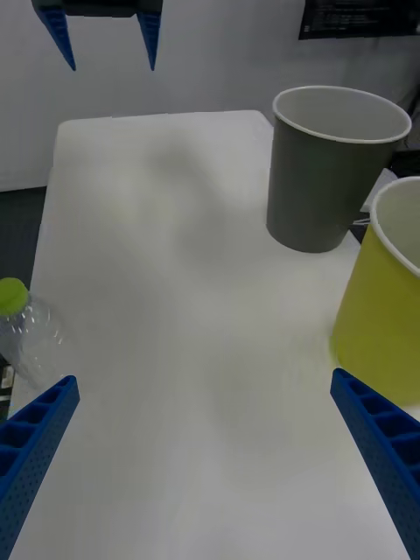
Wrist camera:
Between the surface at (251, 265) and the surface at (139, 458), what's the distance in centimetres? No need to be exact.
36
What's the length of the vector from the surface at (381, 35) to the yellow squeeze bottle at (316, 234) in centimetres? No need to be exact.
no yellow squeeze bottle visible
I need to know which of the surface at (387, 76) and the bottle is farther from the camera.
surface at (387, 76)
